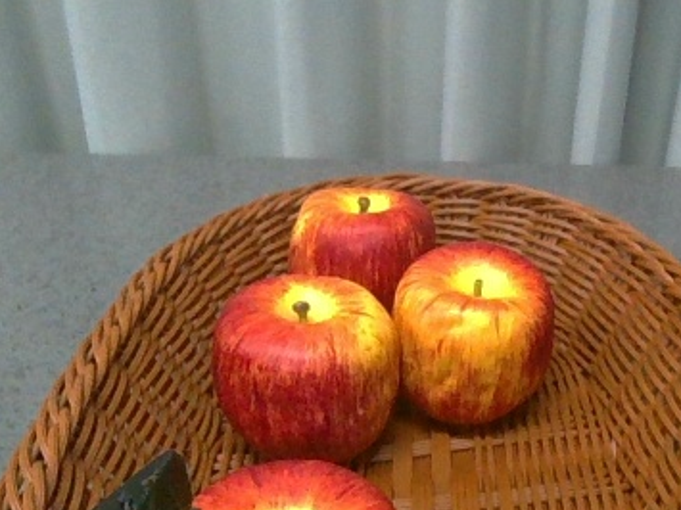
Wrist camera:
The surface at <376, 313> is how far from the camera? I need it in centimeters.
Approx. 28.5 centimeters

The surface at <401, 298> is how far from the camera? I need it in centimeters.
Approx. 30.4 centimeters

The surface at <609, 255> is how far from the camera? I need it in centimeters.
Approx. 34.9 centimeters

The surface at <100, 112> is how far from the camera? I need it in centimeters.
Approx. 65.9 centimeters

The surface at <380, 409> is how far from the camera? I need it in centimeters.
Approx. 28.2 centimeters

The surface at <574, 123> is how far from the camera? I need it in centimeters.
Approx. 62.8 centimeters

